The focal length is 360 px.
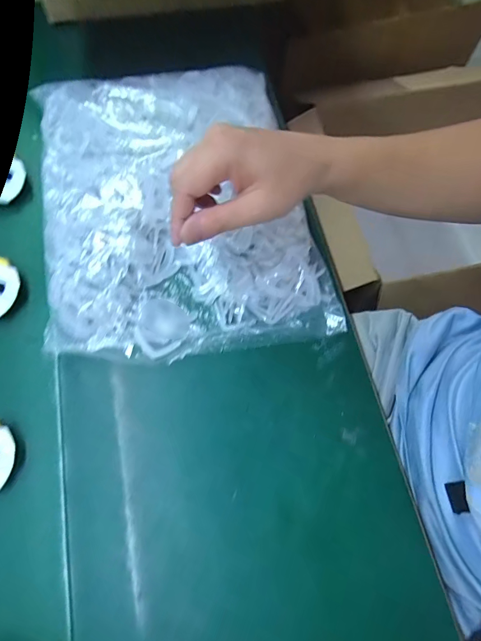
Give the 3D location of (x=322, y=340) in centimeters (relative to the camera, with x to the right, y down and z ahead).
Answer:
(8.3, 2.1, 36.6)

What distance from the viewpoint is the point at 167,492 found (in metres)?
0.319

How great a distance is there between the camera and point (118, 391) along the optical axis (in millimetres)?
346

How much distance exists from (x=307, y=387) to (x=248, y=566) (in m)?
0.160

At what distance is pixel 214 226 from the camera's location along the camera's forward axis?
0.282m

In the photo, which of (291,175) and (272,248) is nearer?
(291,175)

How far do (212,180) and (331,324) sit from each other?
0.613 feet

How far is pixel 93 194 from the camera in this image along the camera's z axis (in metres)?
0.388

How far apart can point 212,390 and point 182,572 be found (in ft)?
0.495

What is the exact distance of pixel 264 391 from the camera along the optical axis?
0.348 meters

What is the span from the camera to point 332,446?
334 mm

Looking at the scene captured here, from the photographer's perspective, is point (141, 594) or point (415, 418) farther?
point (415, 418)

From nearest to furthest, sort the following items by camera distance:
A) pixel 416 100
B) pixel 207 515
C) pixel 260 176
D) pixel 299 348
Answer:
pixel 260 176
pixel 207 515
pixel 299 348
pixel 416 100

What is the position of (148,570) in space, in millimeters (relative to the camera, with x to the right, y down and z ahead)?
(-75, 205, 294)

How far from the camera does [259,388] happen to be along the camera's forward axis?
0.349 meters

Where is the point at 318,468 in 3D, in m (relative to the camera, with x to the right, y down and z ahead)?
(0.071, 0.135, 0.328)

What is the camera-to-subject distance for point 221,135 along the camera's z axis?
0.262 m

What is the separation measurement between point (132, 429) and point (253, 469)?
11.9cm

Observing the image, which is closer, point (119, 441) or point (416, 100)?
point (119, 441)

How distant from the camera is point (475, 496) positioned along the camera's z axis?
0.903 feet

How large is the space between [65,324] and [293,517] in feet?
0.929

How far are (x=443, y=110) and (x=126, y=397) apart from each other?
0.762m

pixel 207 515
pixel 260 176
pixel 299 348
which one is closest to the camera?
pixel 260 176
